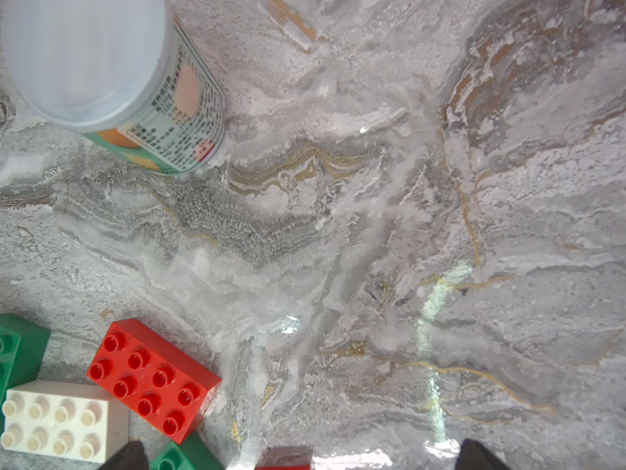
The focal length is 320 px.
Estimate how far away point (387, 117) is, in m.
0.173
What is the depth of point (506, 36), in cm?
16.6
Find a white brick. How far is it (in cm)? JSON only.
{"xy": [65, 421], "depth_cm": 17.1}
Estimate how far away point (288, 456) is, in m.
0.177
